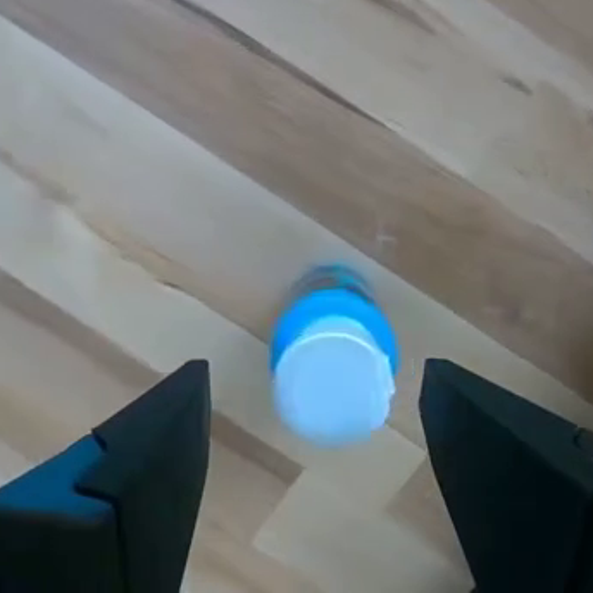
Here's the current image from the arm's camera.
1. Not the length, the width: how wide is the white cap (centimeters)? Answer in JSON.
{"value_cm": 2.6}
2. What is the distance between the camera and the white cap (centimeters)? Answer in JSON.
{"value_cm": 12.3}
